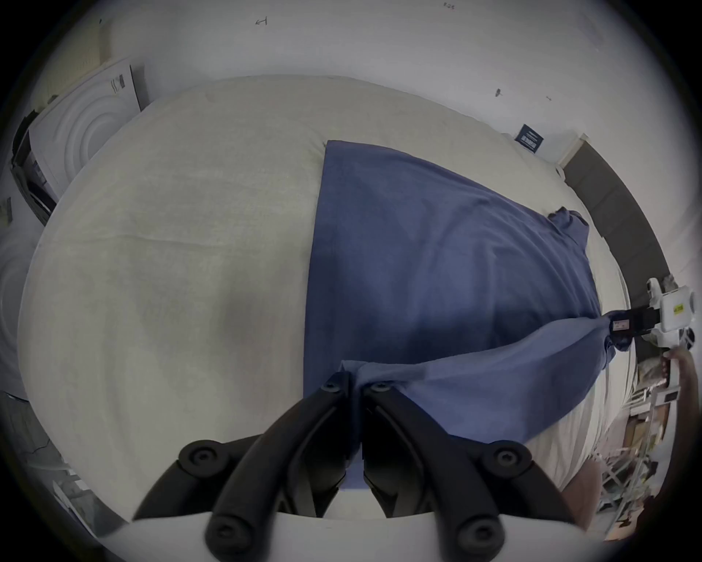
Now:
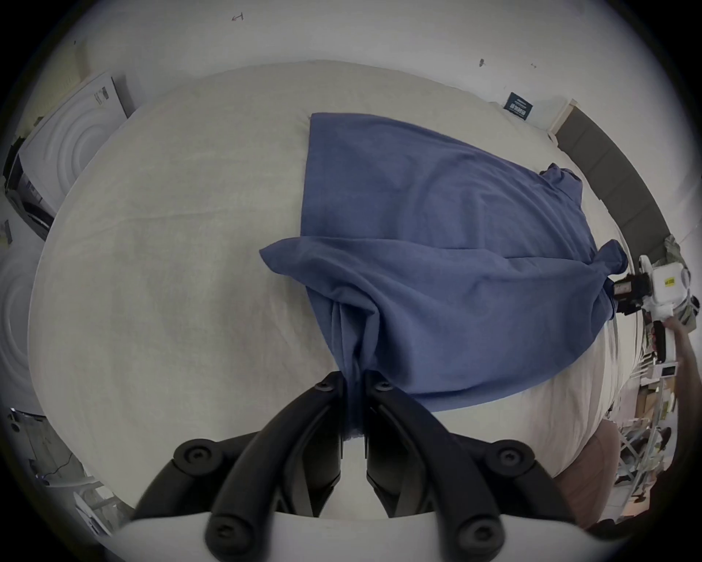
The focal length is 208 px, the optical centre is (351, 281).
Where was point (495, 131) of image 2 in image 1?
[508, 169]
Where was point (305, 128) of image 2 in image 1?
[319, 157]
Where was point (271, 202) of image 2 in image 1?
[277, 244]
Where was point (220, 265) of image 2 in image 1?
[220, 310]
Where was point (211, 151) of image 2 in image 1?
[218, 171]
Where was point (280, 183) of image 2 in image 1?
[288, 222]
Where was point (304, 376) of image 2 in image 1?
hidden
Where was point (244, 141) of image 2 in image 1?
[254, 164]
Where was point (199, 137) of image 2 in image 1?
[207, 151]
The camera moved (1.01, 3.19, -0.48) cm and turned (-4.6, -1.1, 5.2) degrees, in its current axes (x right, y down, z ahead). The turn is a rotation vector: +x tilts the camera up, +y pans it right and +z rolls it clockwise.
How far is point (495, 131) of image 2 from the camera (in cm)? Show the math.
Match in image 1: (508, 169)
Lens distortion: too large to triangulate
Depth by eye ≈ 34.8 cm
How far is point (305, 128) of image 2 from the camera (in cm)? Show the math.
Match in image 1: (319, 157)
Lens distortion: too large to triangulate
Depth by eye ≈ 21.6 cm
